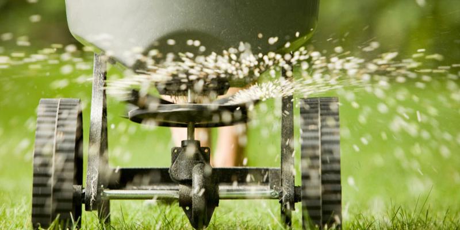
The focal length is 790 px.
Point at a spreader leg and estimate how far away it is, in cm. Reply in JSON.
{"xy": [98, 144], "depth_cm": 125.9}
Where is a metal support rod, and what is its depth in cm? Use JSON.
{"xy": [175, 195], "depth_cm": 124.8}
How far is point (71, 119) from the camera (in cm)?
126.0
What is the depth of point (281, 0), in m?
1.23
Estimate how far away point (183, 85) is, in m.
1.33
